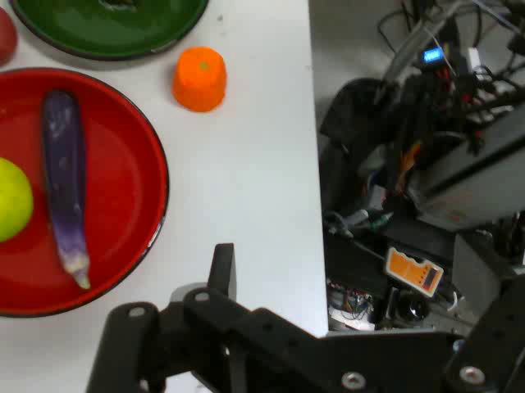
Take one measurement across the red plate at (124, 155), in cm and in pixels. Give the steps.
Real size: about 22.3 cm
Edge pixels: (84, 75), (84, 304)
Size in pixels = 304 - 75 = 229 px
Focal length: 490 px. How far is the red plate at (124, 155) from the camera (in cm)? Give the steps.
Distance = focal length * real size / size in pixels = 490 * 22.3 / 229 = 47.7 cm
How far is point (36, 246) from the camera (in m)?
0.486
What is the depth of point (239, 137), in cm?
55.5
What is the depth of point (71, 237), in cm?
46.2
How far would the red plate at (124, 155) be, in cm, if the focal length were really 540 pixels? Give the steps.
Distance = focal length * real size / size in pixels = 540 * 22.3 / 229 = 52.6 cm
